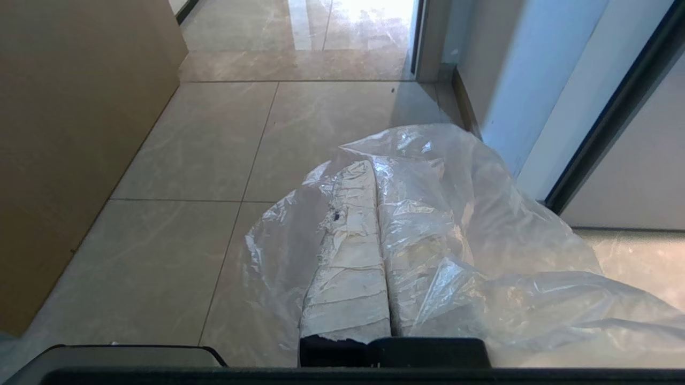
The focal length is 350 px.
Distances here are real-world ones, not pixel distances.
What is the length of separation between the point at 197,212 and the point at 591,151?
0.973m

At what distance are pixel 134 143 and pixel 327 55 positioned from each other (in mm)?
840

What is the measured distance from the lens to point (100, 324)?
0.774 m

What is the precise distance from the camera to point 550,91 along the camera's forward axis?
2.226 feet

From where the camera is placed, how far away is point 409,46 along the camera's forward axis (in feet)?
4.930

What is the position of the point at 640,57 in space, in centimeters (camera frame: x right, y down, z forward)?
(51.5, -23.5, 58.7)

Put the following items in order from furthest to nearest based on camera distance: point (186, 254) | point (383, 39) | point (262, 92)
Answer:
point (383, 39) > point (262, 92) > point (186, 254)

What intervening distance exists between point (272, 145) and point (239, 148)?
108 mm

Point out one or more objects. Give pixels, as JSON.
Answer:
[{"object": "trash bag", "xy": [455, 225]}]

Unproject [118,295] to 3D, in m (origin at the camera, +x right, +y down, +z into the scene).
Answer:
(-0.531, 0.242, 0.816)

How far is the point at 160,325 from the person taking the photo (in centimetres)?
76.7

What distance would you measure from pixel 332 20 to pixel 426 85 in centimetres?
71.0

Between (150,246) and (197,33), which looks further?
(197,33)

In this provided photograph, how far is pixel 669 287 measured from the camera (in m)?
0.782

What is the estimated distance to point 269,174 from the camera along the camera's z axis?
105.2cm

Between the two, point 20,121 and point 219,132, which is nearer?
point 20,121

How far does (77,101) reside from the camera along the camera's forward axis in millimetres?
897

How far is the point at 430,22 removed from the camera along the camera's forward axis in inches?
46.01
